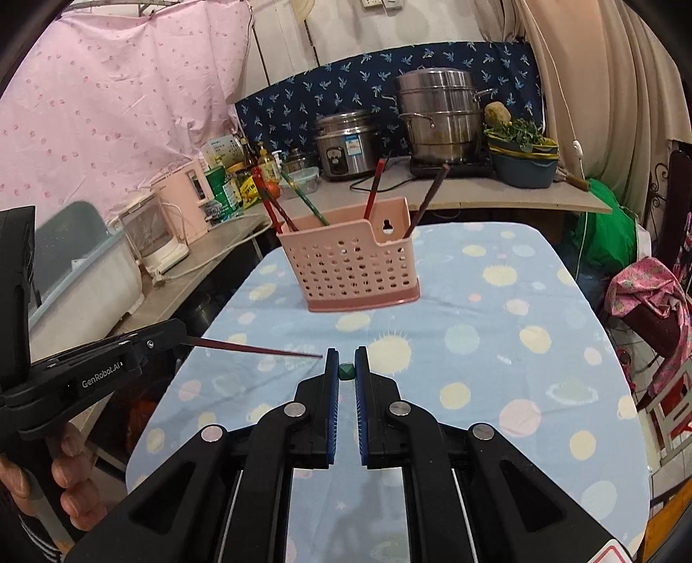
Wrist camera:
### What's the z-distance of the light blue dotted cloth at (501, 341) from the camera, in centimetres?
29.8

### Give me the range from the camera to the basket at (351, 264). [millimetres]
377

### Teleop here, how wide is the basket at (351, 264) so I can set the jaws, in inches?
7.0

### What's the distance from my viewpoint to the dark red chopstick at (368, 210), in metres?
0.327

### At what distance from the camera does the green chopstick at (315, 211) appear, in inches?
15.5

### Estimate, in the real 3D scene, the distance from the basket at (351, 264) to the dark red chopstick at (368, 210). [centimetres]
8.4

